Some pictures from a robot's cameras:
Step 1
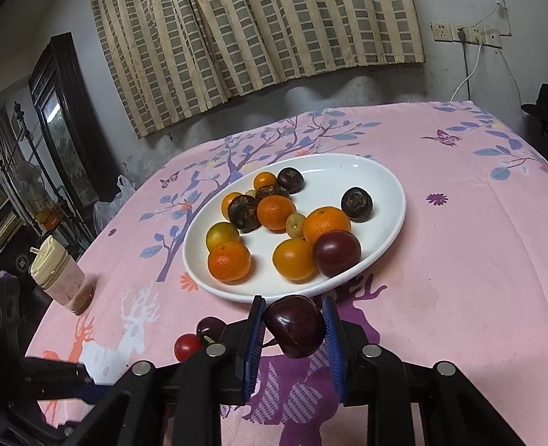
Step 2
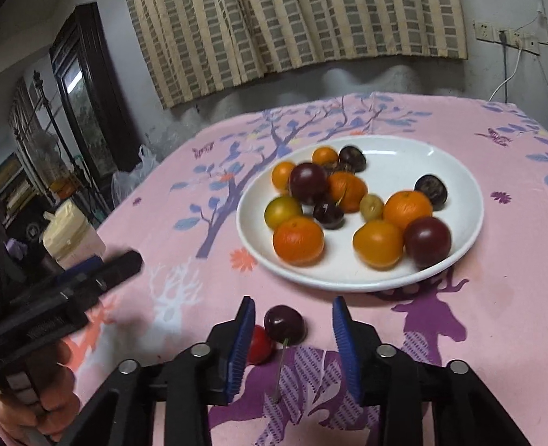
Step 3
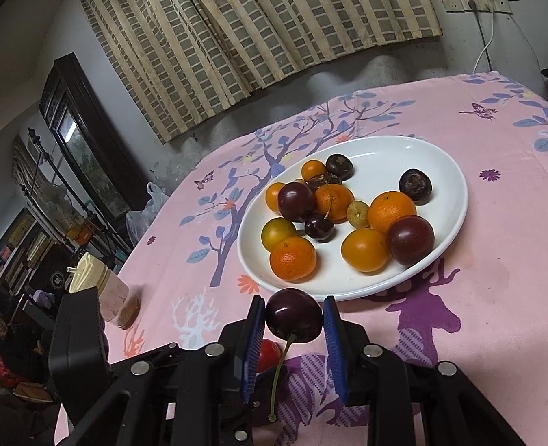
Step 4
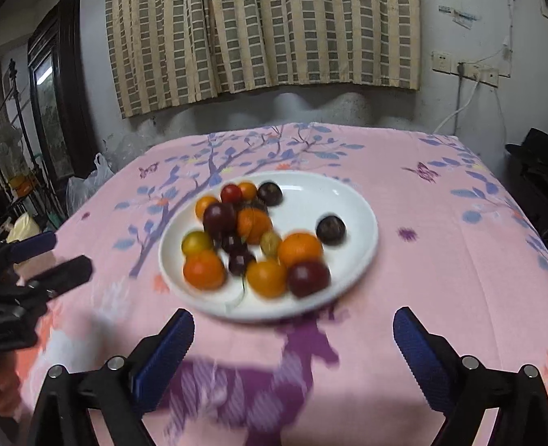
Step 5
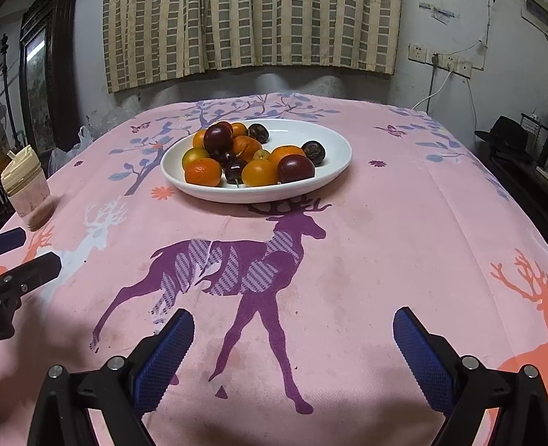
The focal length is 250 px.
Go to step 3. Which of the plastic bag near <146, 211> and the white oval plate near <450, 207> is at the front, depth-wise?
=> the white oval plate
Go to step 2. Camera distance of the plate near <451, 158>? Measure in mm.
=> about 228 mm
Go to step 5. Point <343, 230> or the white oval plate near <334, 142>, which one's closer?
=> point <343, 230>
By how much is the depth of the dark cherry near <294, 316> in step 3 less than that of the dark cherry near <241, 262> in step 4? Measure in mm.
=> 140 mm
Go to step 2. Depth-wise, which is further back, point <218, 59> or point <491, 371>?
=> point <218, 59>
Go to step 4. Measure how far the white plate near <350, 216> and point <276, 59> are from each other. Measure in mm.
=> about 873 mm
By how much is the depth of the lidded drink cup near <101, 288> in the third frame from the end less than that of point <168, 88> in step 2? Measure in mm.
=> 797 mm
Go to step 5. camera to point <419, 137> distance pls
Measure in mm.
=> about 424 mm
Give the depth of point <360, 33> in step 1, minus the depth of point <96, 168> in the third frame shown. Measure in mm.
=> -736 mm
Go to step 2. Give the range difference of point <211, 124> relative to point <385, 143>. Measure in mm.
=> about 929 mm
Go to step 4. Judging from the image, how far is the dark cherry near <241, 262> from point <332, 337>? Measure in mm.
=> about 116 mm
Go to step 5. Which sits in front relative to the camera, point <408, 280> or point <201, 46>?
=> point <408, 280>
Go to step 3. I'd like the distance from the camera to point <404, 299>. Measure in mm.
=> about 172 mm
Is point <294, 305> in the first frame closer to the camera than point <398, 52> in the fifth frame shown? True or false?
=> true
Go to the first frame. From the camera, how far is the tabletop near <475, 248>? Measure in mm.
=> about 172 mm
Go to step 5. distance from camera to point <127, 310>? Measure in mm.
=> about 171 mm
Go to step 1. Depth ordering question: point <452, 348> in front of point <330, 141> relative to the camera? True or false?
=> true
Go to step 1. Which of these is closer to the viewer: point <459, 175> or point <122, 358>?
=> point <122, 358>
